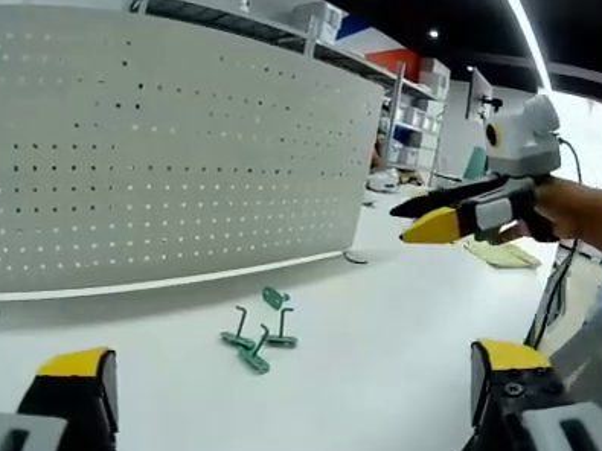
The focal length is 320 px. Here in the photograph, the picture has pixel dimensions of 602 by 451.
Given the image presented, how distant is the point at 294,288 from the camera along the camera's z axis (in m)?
0.526

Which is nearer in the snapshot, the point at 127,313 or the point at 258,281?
the point at 127,313

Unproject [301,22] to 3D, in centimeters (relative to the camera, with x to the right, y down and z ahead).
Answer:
(1.6, -200.1, 272.8)

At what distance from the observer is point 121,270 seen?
1.297ft

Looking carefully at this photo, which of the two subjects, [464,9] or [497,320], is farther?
[464,9]

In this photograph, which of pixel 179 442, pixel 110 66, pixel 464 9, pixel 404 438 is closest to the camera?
pixel 179 442

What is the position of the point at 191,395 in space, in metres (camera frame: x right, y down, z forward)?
(-0.106, 0.171, 0.275)

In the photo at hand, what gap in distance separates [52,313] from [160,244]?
0.612ft

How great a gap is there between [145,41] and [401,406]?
516 millimetres

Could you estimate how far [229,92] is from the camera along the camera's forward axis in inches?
16.12

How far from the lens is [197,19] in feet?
7.129

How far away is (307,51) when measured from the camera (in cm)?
251.6

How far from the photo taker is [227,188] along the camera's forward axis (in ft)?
1.525

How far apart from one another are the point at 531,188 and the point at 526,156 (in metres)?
0.031

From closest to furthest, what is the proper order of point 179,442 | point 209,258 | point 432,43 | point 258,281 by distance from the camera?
point 179,442
point 209,258
point 258,281
point 432,43

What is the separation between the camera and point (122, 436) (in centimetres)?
20.1

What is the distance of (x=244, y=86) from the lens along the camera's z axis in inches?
16.51

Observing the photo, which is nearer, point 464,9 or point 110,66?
point 110,66

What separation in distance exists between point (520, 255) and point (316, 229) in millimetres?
724

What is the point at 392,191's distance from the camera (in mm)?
1556

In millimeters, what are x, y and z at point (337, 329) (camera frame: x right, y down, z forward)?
(52, 148, 437)

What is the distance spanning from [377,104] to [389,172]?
39.56 inches

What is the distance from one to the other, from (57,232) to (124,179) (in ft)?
0.378
